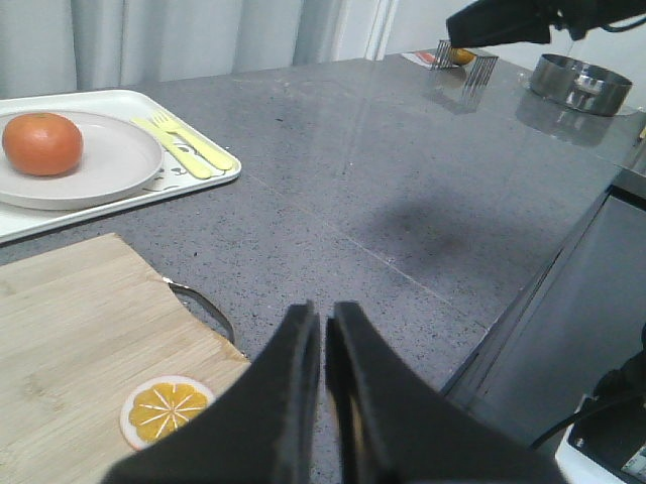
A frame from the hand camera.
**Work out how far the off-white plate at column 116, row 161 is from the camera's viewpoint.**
The camera is 22.5 inches from the off-white plate at column 116, row 161.

